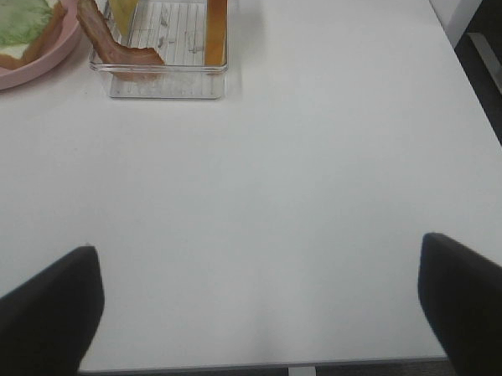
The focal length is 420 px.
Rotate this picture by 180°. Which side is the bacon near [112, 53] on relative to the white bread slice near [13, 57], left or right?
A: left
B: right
A
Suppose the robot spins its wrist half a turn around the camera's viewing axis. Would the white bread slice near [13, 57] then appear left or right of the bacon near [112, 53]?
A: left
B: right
B
